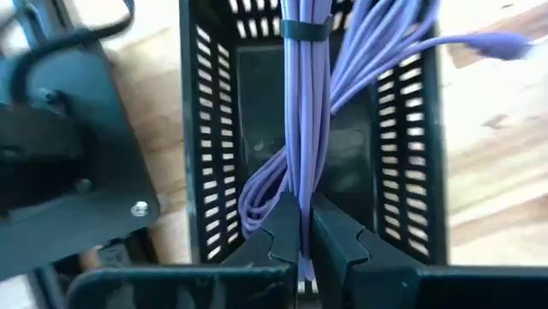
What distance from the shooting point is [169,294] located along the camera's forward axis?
1.38 inches

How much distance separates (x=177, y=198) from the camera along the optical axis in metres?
0.19

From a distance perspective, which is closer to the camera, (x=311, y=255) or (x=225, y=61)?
(x=311, y=255)

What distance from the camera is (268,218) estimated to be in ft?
0.26

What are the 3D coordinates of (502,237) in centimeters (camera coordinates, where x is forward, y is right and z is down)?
(17.4, 14.4, 5.1)

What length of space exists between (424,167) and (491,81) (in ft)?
0.31

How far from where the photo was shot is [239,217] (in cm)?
17.7

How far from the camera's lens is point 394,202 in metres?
0.16

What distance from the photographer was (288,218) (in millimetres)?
78

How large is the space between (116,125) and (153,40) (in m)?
0.07

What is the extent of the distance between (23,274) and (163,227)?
0.301ft

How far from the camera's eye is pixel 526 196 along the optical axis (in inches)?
6.77

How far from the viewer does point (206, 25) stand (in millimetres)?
145

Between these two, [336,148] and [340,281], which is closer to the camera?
[340,281]

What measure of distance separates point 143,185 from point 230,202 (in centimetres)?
5.4

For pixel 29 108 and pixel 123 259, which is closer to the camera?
pixel 29 108

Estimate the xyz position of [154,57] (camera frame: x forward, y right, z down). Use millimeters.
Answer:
(192, -85, -69)

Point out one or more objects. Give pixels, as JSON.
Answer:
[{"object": "bundled purple USB cable", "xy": [305, 102]}, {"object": "black tie", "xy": [305, 31]}]
